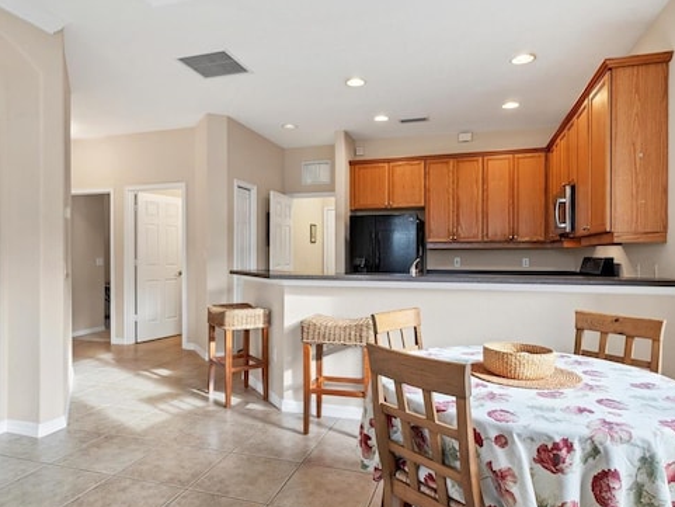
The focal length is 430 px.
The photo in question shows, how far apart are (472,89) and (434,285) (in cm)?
223

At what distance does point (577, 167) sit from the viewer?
3738 mm

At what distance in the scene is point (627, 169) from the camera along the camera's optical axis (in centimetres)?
282

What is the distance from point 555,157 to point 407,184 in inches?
65.2

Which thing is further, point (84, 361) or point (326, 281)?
point (84, 361)

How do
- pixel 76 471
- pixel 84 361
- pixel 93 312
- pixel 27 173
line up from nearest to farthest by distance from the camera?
pixel 76 471 < pixel 27 173 < pixel 84 361 < pixel 93 312

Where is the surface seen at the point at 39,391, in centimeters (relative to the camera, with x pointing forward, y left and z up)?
(275, 202, -93)

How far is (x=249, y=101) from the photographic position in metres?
4.39

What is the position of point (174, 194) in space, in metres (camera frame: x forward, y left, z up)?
(6.21, 2.43, 0.87)

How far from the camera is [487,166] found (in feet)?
17.7

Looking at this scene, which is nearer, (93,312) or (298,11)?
(298,11)

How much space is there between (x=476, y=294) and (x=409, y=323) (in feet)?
3.23

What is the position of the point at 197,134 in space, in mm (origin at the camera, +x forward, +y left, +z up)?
(5072, 1699, 1434)

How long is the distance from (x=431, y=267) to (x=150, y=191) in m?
3.87

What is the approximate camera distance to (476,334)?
2968 mm

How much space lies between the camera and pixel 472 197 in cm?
544

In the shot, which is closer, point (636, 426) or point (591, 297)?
point (636, 426)

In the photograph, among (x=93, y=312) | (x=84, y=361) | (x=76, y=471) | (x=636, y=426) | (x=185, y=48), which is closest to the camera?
(x=636, y=426)

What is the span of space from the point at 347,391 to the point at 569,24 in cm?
297

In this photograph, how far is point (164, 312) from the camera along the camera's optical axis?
6024 mm

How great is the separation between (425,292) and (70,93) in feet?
12.4

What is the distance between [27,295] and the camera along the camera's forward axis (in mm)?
2778

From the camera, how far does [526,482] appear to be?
1150 mm
